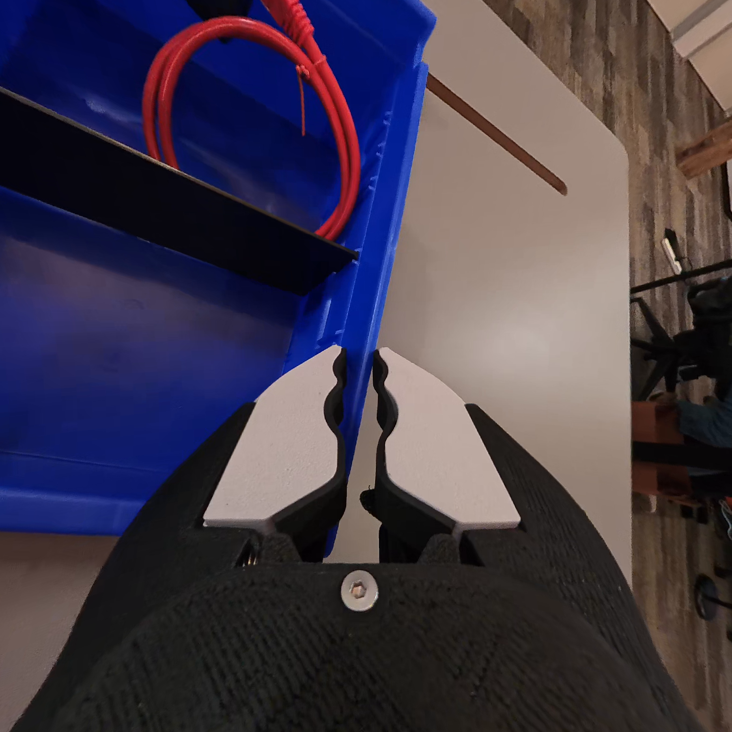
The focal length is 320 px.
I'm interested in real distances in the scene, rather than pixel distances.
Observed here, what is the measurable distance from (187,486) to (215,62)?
0.880 feet

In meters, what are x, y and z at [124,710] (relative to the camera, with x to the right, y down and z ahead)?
(-0.030, 0.042, 0.038)

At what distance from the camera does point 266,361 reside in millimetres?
208

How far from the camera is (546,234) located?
385 millimetres

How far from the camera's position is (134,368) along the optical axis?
176mm

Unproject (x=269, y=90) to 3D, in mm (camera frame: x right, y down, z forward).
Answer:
(-66, -188, 219)

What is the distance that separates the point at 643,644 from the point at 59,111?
0.306m

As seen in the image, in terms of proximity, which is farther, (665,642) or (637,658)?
(665,642)

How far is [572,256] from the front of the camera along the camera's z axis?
16.01 inches

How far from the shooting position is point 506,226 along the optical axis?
13.87 inches

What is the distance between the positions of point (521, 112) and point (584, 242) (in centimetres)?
17.9

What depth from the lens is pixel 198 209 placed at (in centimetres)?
15.2

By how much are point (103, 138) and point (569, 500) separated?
19.3cm

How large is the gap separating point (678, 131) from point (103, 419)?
4196 millimetres

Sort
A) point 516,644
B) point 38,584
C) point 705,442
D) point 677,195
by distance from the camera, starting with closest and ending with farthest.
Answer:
point 516,644 < point 38,584 < point 705,442 < point 677,195

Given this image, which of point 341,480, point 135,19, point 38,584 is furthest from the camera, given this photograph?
point 135,19

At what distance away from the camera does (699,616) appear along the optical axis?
1.840 meters

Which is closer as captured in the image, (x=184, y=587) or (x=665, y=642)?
(x=184, y=587)

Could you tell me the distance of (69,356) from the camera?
0.536 ft

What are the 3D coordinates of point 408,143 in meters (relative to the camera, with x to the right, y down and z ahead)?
(0.021, -0.110, 0.160)

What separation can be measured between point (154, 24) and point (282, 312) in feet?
0.619

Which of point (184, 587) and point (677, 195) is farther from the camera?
point (677, 195)

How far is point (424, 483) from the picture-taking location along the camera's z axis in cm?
7.1
